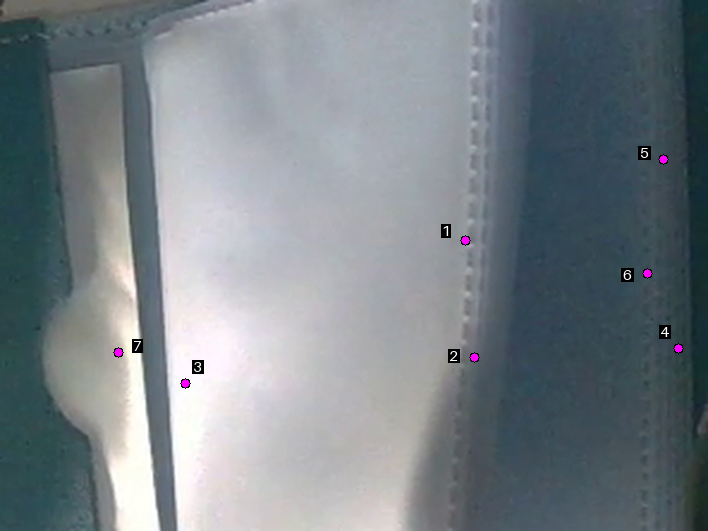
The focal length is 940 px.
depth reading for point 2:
9 cm
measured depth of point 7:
14 cm
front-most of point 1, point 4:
Point 1
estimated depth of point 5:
11 cm
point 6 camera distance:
11 cm
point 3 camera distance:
13 cm
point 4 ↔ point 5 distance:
2 cm
